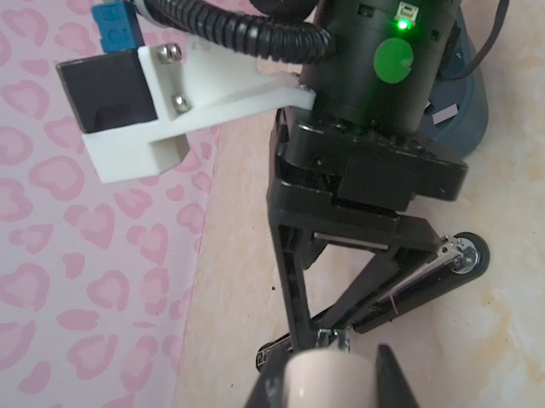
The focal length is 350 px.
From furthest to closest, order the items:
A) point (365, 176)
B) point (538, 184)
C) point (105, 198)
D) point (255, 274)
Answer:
1. point (105, 198)
2. point (255, 274)
3. point (538, 184)
4. point (365, 176)

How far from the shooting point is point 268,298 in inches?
19.65

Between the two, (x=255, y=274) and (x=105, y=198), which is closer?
(x=255, y=274)

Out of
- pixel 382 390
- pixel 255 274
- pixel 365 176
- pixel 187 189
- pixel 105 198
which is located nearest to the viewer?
pixel 382 390

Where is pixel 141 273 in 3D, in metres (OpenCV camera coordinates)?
(-0.220, 0.109, 0.677)

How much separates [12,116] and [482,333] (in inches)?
27.79

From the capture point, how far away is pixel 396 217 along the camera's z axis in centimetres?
12.0

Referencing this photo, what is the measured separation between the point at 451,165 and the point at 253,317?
441 mm

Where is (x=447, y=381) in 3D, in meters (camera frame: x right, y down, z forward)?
(0.143, 0.134, 0.281)

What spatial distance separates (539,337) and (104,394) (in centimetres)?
60.1

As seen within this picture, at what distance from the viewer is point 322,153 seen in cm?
10.9

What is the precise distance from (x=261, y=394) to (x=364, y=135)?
77 mm

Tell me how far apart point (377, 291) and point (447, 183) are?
0.057m

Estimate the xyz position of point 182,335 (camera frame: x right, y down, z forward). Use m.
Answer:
(-0.154, 0.215, 0.695)

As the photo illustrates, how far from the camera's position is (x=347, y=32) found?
118 millimetres

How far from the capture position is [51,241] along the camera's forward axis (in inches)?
24.15

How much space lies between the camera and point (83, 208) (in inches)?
25.48

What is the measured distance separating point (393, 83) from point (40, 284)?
62.5cm

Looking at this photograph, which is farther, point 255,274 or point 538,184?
point 255,274

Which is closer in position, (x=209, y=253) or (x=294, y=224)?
(x=294, y=224)

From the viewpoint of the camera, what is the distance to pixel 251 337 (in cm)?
50.6

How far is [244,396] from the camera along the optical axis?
19.14 inches

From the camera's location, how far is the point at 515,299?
0.252 meters
